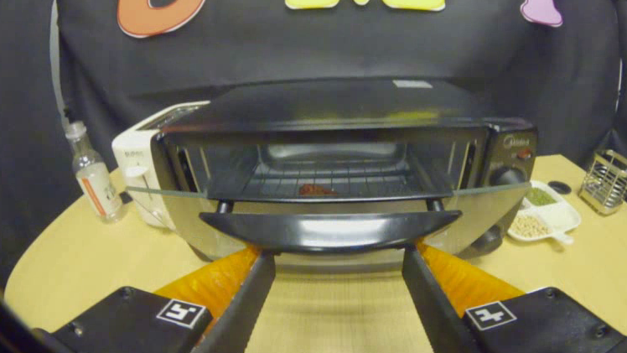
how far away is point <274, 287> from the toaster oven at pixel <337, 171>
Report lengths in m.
~0.224 m
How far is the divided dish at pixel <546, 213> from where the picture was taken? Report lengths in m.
~0.291 m
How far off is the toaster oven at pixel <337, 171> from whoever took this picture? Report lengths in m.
~0.420 m
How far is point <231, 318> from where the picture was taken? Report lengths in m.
~0.083 m
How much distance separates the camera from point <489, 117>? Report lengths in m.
~0.186 m
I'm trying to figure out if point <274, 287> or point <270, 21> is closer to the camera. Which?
point <274, 287>
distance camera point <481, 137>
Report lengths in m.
~0.181 m
